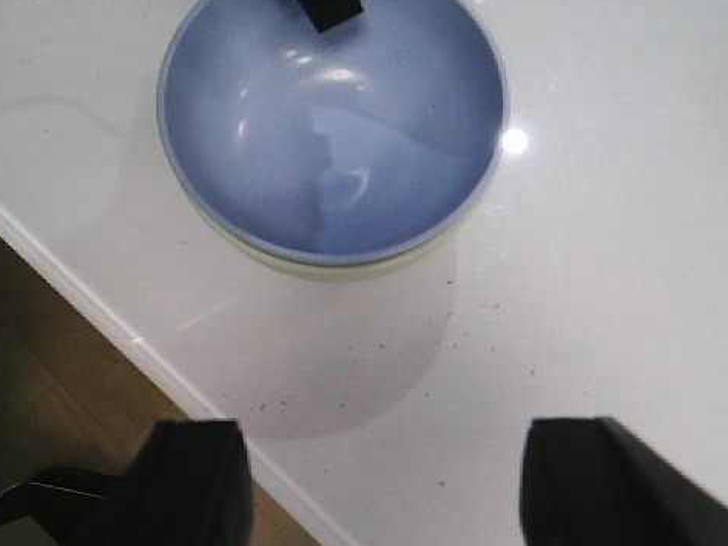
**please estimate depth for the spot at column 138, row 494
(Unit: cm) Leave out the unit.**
9.1

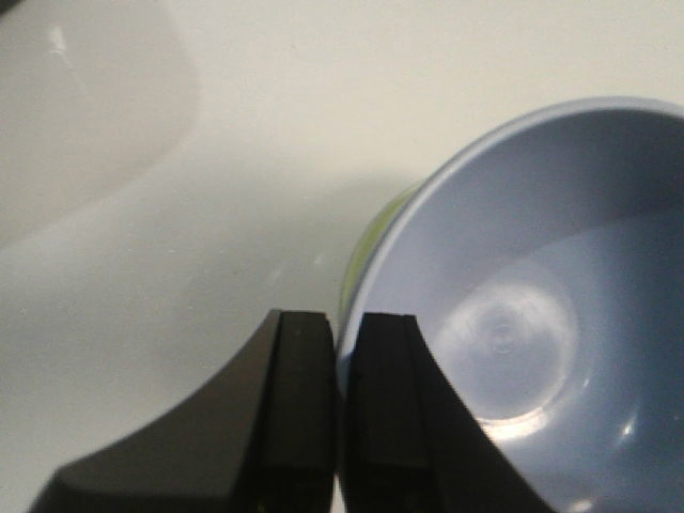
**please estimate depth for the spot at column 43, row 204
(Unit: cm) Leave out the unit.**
25.6

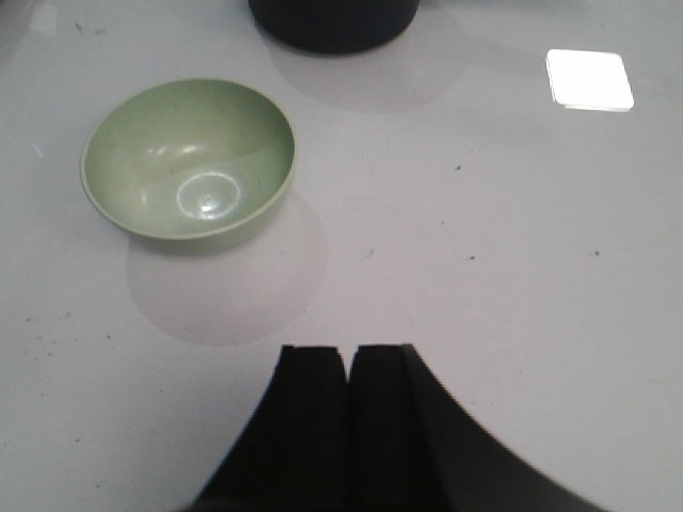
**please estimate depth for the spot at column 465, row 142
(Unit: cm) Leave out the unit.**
42.3

